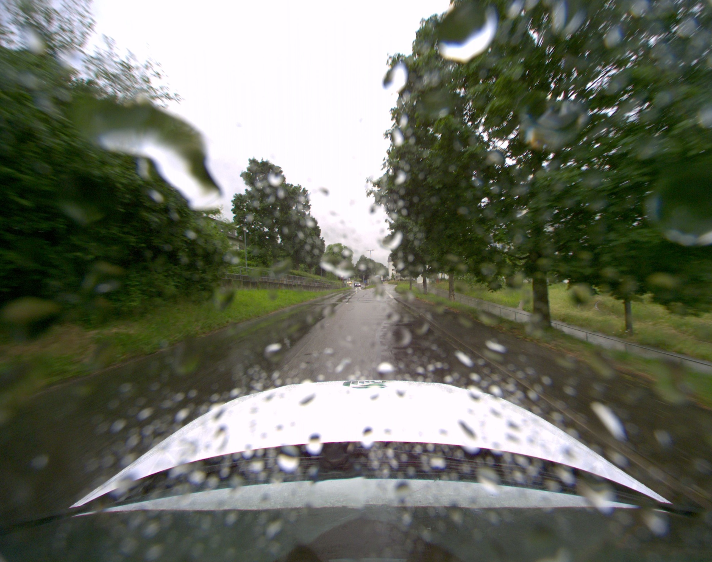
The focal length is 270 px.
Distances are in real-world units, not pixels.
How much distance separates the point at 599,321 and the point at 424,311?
1575 centimetres

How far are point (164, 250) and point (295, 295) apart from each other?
13108 millimetres

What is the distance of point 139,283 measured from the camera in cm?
711

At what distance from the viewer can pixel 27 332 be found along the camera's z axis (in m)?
5.02

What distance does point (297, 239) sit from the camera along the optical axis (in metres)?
27.8

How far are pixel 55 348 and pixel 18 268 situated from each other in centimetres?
150

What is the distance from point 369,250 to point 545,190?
55.6 meters

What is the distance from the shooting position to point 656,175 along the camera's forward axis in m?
4.15

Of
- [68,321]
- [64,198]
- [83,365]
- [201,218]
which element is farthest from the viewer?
[201,218]

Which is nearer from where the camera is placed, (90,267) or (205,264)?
(90,267)

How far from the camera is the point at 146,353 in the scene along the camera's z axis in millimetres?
5938

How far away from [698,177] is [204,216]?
36.2ft

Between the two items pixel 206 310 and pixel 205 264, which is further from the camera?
pixel 205 264

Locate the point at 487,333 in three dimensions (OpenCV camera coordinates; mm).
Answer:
(3247, 1368, 6809)

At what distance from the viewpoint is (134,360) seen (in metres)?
5.61

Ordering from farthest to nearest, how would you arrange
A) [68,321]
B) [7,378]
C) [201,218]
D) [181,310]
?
[201,218] > [181,310] > [68,321] > [7,378]

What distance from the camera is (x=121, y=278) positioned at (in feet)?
23.2

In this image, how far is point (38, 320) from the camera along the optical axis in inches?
212

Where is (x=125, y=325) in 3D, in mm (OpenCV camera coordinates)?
(-5952, 1141, 6720)

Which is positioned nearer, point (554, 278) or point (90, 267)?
point (554, 278)

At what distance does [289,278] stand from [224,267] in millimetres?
18861

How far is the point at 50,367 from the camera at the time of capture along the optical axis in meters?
4.35

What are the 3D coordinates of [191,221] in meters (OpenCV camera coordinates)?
(-5.02, -1.70, 7.89)
